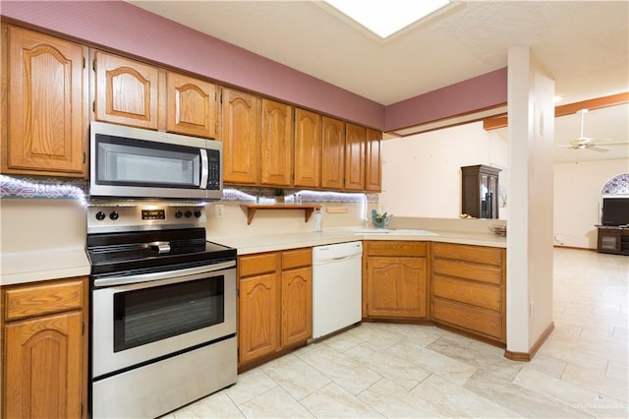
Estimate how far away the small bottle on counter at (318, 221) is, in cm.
325.4
